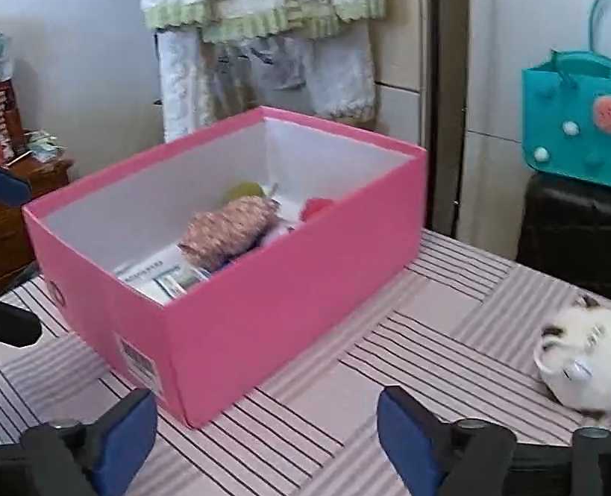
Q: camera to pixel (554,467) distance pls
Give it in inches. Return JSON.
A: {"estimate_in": 3.1}
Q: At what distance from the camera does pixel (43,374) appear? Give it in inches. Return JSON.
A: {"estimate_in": 16.0}
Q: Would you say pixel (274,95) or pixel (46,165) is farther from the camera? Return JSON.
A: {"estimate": "pixel (274,95)"}
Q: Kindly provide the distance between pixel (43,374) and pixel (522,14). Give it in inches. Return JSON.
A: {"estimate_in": 42.6}
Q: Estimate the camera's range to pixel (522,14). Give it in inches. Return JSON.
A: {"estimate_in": 40.3}
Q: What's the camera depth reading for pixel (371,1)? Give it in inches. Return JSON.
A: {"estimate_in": 47.2}
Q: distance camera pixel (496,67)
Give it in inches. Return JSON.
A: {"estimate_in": 43.9}
